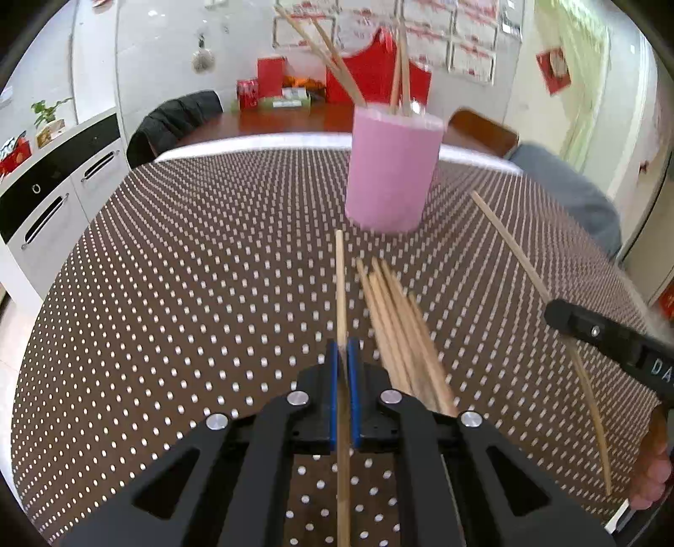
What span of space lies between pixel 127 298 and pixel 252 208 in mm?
155

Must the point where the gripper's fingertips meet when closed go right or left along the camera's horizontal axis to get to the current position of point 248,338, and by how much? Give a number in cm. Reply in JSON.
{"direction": "left", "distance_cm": 5.8}

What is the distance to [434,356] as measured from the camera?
15.6 centimetres

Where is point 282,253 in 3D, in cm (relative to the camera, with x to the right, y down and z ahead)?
(-4.7, -2.3, 21.2)

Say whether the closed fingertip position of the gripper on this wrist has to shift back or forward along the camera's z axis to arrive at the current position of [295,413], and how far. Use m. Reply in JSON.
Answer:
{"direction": "back", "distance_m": 0.060}

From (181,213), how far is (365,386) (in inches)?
10.63

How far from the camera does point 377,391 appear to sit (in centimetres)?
8.3

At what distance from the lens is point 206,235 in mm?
222

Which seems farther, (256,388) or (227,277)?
(227,277)

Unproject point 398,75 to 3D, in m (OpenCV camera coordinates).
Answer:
(0.060, -0.211, 0.198)

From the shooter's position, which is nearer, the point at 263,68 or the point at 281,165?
the point at 281,165

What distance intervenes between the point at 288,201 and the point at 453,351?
0.219 m

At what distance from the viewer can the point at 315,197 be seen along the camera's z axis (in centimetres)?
27.9

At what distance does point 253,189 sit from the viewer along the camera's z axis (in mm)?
284

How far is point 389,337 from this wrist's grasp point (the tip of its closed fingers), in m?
0.046

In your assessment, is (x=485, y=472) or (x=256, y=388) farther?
(x=256, y=388)

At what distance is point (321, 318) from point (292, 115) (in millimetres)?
653

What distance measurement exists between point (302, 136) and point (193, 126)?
1.558 feet

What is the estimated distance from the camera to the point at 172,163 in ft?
1.124

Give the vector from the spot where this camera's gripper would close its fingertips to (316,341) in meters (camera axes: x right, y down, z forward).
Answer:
(-0.014, 0.003, 0.031)

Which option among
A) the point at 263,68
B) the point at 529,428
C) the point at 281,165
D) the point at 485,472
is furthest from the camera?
the point at 263,68

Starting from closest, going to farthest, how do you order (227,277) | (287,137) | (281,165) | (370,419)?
(370,419)
(227,277)
(281,165)
(287,137)

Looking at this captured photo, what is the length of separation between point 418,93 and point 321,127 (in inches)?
24.36

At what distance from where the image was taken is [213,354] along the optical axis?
0.146 meters

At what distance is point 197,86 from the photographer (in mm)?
793

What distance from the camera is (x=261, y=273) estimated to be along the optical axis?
0.642 feet

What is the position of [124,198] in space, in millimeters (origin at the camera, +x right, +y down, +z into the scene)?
(-315, -122, 269)
